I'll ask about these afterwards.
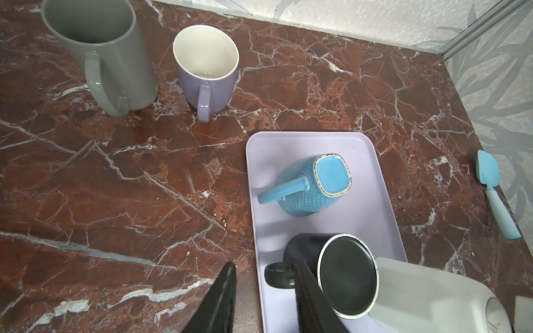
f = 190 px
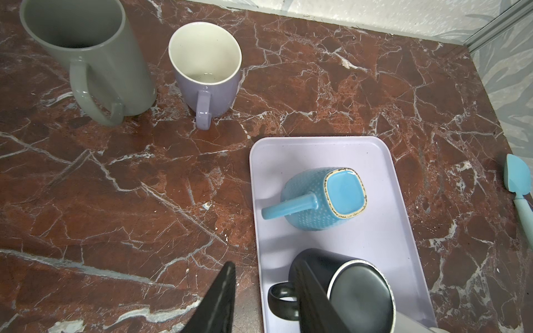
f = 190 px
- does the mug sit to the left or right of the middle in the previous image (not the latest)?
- Left
